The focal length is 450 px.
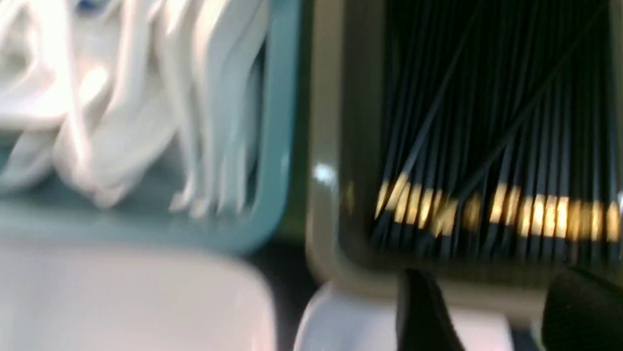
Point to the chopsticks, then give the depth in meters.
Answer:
[494,145], 0.287 meters

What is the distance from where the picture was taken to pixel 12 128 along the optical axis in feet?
0.83

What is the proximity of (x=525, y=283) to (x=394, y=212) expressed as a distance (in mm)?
93

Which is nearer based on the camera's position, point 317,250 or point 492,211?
point 317,250

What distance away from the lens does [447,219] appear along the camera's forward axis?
28.4cm

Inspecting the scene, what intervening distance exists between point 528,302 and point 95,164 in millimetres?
224

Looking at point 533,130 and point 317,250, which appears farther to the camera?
point 533,130

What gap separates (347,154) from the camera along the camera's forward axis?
225mm

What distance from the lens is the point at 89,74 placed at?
247 millimetres

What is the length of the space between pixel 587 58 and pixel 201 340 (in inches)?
12.21

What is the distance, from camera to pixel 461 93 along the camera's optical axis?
11.63 inches

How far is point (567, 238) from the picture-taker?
27.9cm

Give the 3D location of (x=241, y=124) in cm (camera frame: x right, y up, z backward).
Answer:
(-3.9, 2.8, -25.6)

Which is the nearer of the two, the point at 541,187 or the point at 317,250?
the point at 317,250

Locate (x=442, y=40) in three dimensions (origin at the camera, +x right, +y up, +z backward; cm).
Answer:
(8.7, 8.9, -30.2)

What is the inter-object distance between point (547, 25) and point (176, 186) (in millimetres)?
257

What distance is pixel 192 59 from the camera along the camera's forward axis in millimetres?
251

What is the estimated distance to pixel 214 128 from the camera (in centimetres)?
25.6
